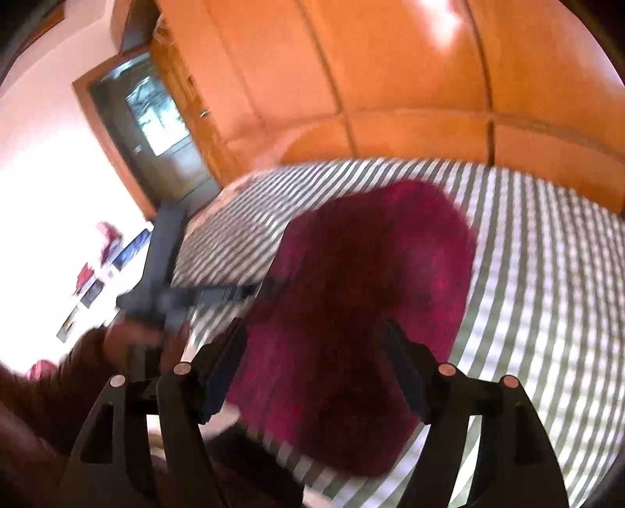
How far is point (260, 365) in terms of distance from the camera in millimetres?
233

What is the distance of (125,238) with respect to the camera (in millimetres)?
1989

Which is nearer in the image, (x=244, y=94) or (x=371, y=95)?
(x=371, y=95)

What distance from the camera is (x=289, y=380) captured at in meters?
0.209

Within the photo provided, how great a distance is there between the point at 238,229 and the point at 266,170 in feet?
1.124

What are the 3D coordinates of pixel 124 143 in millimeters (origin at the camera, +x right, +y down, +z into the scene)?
(-2556, -1635, 2246)

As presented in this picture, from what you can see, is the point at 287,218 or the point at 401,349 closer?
the point at 401,349

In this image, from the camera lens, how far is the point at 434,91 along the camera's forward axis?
0.370 meters

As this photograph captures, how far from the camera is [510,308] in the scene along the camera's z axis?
0.179 m

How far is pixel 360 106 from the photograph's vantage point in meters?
0.522

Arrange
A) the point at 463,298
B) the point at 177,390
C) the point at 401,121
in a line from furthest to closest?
the point at 401,121
the point at 463,298
the point at 177,390

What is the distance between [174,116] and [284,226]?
10.911ft

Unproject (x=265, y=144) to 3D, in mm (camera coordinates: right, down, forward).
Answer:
(-187, -483, 888)

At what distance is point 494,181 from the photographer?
0.331 m

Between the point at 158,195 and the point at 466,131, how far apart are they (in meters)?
3.552

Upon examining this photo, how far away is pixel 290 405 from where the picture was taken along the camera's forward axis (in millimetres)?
194

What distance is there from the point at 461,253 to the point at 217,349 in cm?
25.3

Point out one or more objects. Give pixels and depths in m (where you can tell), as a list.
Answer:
- doorway (156,117): 2.345 m
- cover (547,274)
- garment (363,293)
